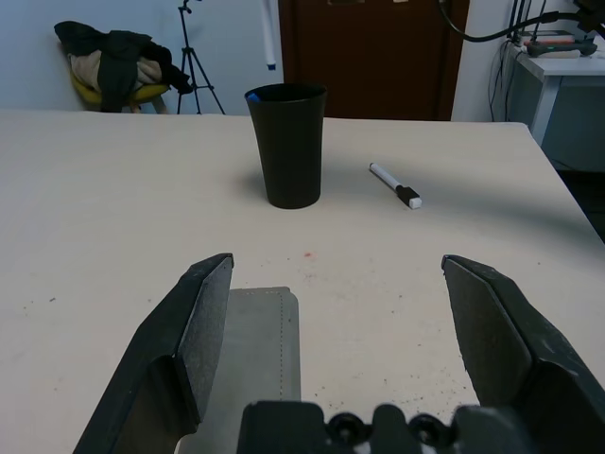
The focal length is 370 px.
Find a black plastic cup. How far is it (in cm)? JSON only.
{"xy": [286, 111], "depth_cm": 33.0}
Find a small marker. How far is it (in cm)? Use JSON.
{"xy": [408, 196], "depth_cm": 38.8}
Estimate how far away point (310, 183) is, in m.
0.39
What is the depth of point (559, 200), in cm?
37.9
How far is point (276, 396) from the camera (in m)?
0.19
